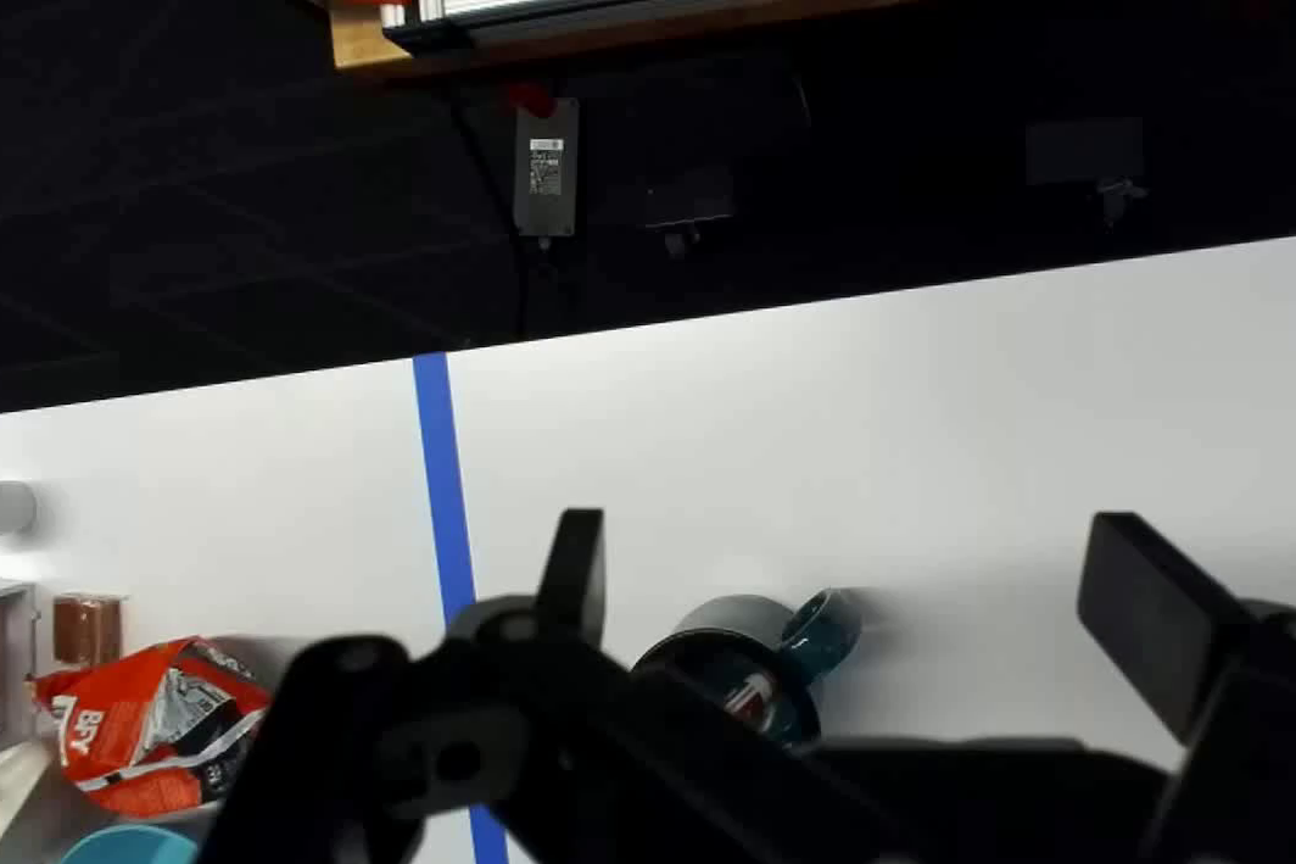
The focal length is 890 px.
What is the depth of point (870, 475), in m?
0.512
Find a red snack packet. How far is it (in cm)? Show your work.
Pixel: (158, 714)
Endpoints: (139, 652), (183, 809)
Apparent span = √((183 − 139)² + (809 − 652)²) = 163 px
True span ≈ 10.4 cm
Distance from the camera = focal length × true span ÷ apparent span = 890 × 10.4 ÷ 163 = 56.8 cm
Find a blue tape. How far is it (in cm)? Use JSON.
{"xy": [435, 400], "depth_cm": 56.9}
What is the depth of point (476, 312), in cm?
146.4
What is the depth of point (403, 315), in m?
1.489
